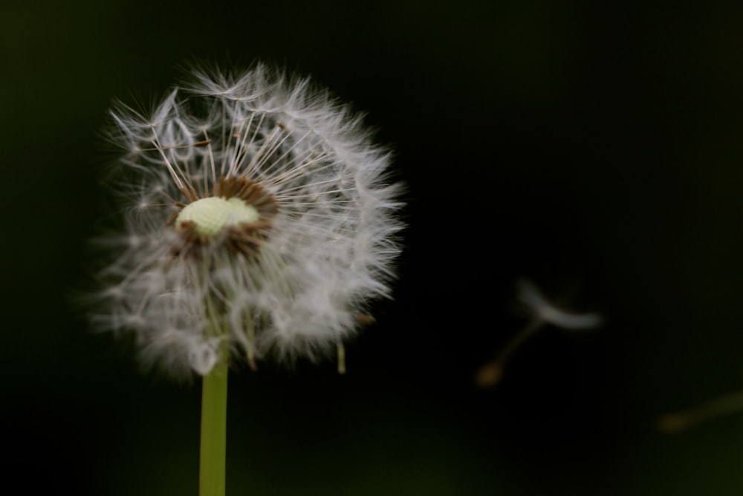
Estimate how far from the lens the seed head center is. Use centimetres. No need to be exact. Reply in plain English. Answer: That's 17 cm.
Before I go further, how long is the seed head center in centimetres? No need to be exact. Reply in plain English. Answer: Estimated 1 cm.
